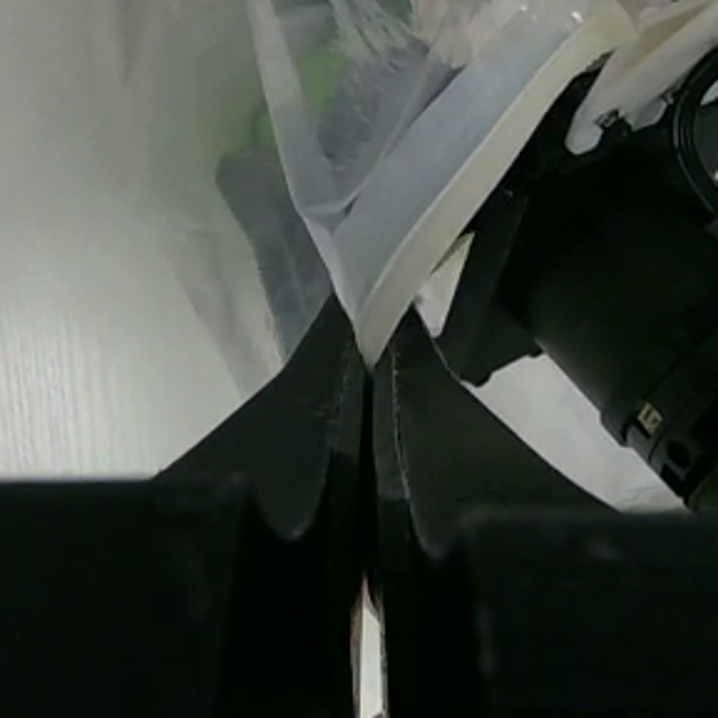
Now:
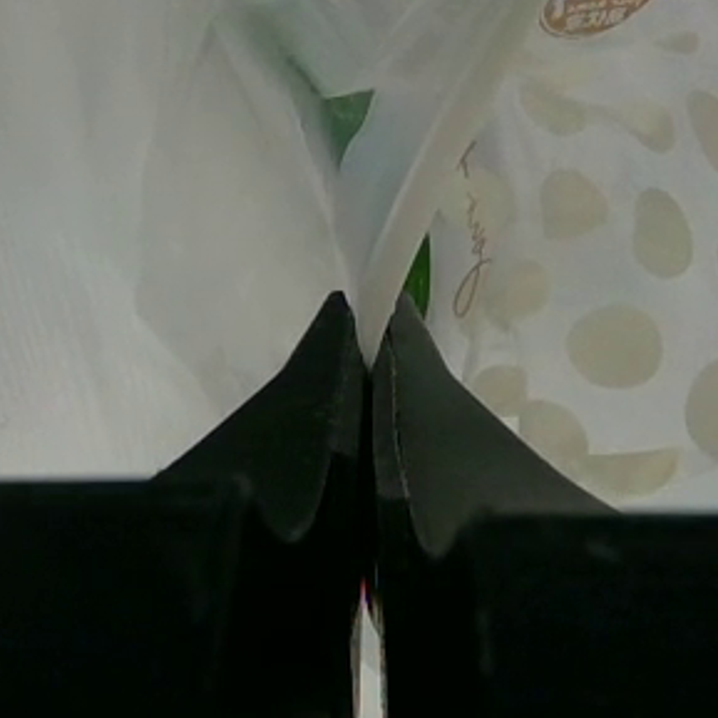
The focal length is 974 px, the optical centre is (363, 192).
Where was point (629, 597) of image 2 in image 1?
on the gripper
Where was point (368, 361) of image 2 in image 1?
on the gripper
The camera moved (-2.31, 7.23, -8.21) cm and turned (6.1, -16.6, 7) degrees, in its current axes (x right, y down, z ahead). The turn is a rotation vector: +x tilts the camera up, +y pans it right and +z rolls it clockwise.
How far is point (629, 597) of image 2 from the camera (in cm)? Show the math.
In image 1: it moves with the camera, so can't triangulate
Depth by eye ≈ 3.2 cm
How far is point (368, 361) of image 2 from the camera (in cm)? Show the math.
In image 1: it moves with the camera, so can't triangulate
Depth by eye ≈ 11.4 cm
